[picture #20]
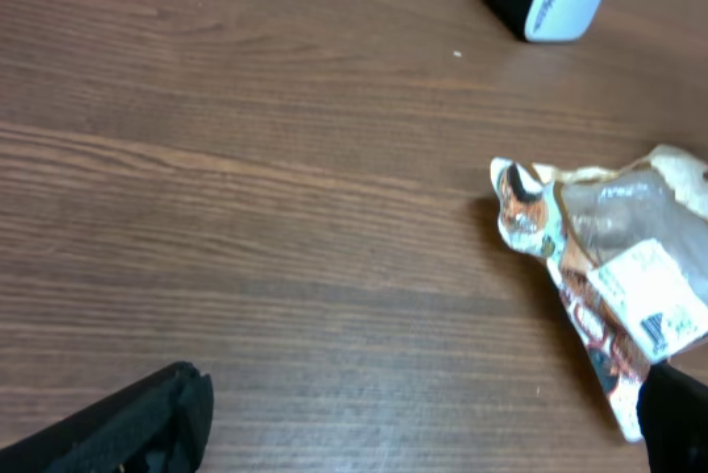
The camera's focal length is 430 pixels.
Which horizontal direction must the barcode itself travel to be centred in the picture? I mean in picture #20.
left
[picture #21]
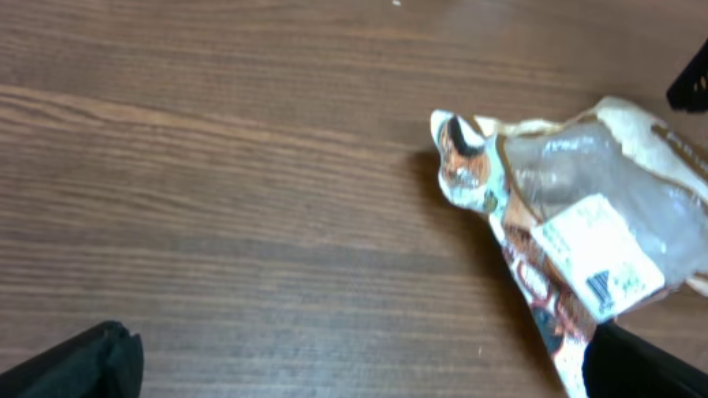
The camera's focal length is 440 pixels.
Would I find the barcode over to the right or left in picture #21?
right
